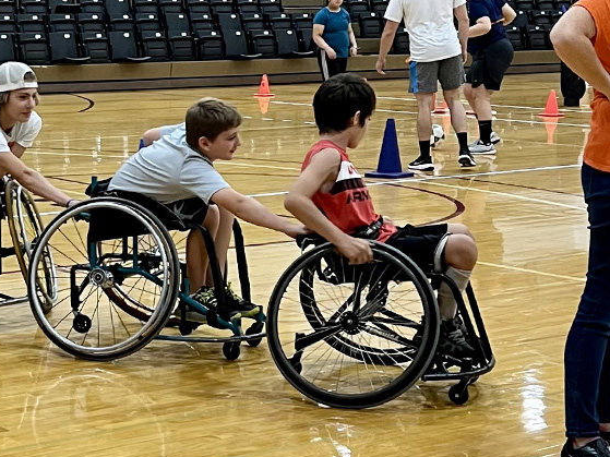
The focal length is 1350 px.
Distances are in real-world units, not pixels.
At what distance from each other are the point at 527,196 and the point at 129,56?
9.97 metres

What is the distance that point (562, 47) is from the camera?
12.0 ft

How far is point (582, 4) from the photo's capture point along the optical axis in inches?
145

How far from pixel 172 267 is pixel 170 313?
211 mm

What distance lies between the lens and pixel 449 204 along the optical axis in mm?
8843

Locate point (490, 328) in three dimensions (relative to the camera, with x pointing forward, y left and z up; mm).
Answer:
(5614, -749, -405)

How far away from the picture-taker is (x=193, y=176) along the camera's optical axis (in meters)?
4.74

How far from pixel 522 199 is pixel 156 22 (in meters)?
10.7

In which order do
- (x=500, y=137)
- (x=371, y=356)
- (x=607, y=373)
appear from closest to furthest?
(x=607, y=373), (x=371, y=356), (x=500, y=137)

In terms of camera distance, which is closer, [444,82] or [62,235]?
[62,235]

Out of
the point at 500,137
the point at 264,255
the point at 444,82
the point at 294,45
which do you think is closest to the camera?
the point at 264,255

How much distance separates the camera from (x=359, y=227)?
445cm

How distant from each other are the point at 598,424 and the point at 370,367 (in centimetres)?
108

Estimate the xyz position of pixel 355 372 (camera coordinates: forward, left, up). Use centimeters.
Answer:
(483, -17, -51)

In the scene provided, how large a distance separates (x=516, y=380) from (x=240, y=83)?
48.4ft

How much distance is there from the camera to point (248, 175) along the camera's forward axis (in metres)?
10.00

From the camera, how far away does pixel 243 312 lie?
495cm

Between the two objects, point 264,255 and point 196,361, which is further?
point 264,255

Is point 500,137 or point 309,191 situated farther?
point 500,137

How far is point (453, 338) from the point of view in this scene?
4.59 meters

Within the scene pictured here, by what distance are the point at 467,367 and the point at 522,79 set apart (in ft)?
56.3

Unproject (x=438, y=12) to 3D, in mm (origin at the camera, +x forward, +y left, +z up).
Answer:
(10476, -1024, 1667)

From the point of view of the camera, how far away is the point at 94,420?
4.25 m
